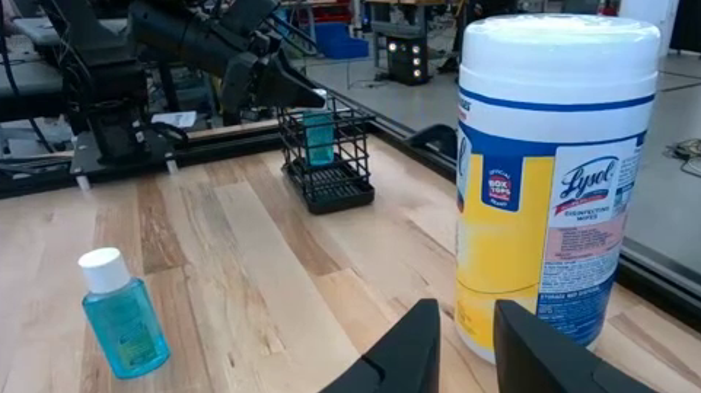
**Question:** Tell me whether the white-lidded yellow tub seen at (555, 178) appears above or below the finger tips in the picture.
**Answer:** The white-lidded yellow tub seen at (555, 178) appears above the finger tips in the picture.

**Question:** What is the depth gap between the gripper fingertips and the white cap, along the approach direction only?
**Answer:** Ignoring sideways offset, the white cap is ahead of the fingertips along the gripper's pointing direction by 161 millimetres.

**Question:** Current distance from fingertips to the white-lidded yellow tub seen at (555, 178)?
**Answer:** From the end effector fingertips to the white-lidded yellow tub it is 156 millimetres.

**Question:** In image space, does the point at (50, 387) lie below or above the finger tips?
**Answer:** In the image, the point at (50, 387) is below the finger tips.

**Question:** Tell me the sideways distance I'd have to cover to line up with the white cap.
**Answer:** Taken left-right from the claw, the white cap is located 203 millimetres to the left.

